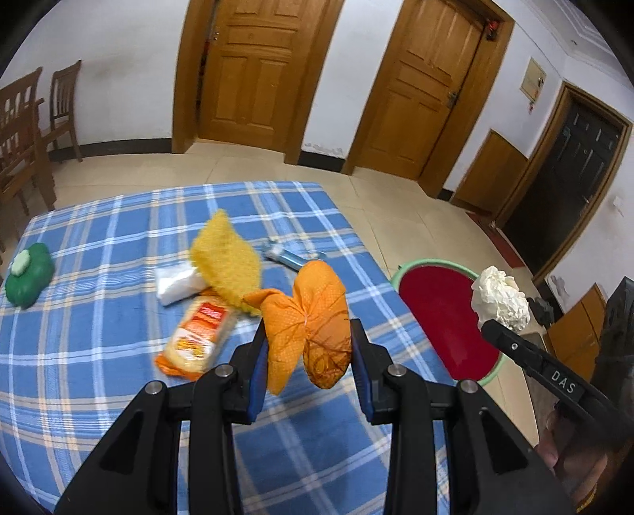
**Question:** Tell me: the blue wrapper at (285, 256) or the white bag at (176, 283), which is nearer the camera?
**Answer:** the white bag

**Question:** Which one's further back, the crumpled orange wrapper at (307, 321) or the orange snack packet at (200, 337)?
**Answer:** the orange snack packet

**Question:** Looking at this photo, what's the depth of the surface at (359, 270)? (Unit: centimeters)
**Answer:** 30.3 cm

**Question:** What's the extra depth of the paper ball at (501, 299) beyond the surface at (271, 323)? (Unit: centimeters)
**Answer:** 6.0 cm

**Question:** The surface at (192, 206) — depth? (Unit: centimeters)
**Answer:** 31.2 cm

**Question:** Tell me which of the surface at (348, 77) and the surface at (436, 355) sits nearer to the lens.
**Answer:** the surface at (436, 355)

**Question:** Estimate the distance that separates the paper ball at (501, 299) and the surface at (322, 58). (Unit: centimeters)
**Answer:** 167.1 cm

**Question:** distance from camera to the surface at (338, 440)? (Unit: centimeters)
**Answer:** 16.0 cm

